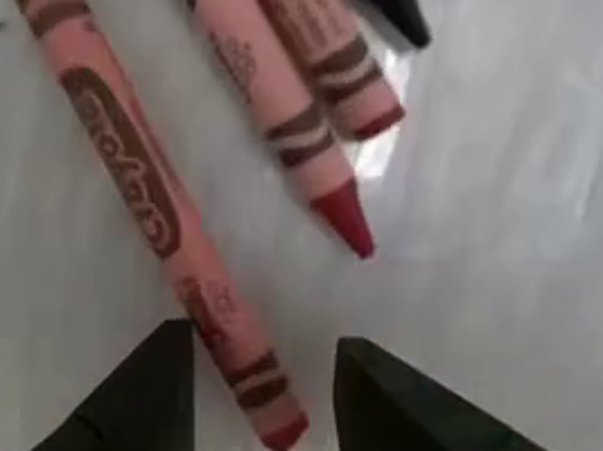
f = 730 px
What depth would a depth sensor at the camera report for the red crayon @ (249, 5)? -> approx. 101 mm
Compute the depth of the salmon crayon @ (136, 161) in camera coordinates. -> approx. 101 mm
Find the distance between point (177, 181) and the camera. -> approx. 105 mm
